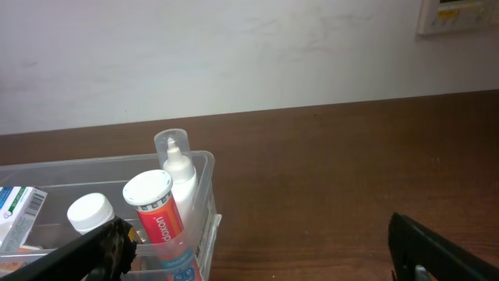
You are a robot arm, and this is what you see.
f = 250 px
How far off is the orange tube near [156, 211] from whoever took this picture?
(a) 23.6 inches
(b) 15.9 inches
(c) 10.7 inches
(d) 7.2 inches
d
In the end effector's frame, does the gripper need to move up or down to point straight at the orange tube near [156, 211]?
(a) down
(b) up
a
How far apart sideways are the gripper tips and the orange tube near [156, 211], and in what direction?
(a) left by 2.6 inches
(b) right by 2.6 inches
a
